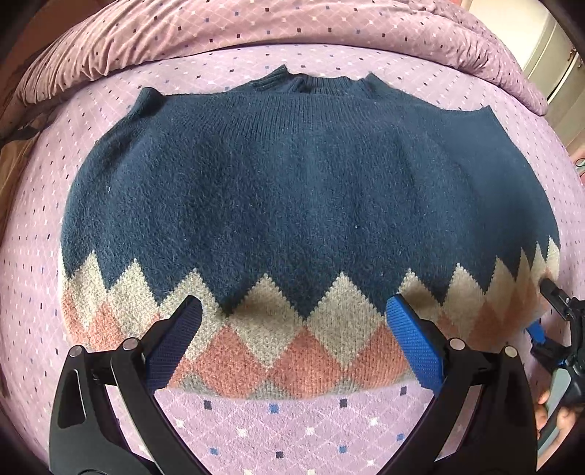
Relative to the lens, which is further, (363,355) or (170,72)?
(170,72)

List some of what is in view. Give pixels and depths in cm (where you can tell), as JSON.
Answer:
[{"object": "bunched mauve quilt", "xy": [255, 33]}, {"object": "cream cabinet door", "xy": [555, 50]}, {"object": "navy sweater", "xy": [292, 190], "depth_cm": 15.0}, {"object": "lilac bedspread", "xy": [292, 430]}]

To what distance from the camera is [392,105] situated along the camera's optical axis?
21.1cm

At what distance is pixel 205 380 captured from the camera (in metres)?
0.11

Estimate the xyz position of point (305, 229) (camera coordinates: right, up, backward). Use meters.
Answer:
(0.008, 0.003, -0.138)

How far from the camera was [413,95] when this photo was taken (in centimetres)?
25.2

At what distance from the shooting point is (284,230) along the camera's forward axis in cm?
13.9

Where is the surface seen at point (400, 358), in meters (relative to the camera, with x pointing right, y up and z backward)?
(0.064, -0.074, -0.108)

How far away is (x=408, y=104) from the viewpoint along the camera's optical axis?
8.52 inches

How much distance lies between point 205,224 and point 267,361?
0.299 ft

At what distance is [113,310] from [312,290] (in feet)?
0.43

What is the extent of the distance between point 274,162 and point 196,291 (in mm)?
105

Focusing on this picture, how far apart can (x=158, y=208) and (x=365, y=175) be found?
0.15 m

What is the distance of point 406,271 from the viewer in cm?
12.6

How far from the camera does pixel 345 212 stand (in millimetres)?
139

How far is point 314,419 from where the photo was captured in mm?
128

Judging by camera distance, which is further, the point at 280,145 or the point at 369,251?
the point at 280,145

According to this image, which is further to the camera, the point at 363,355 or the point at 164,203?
the point at 164,203
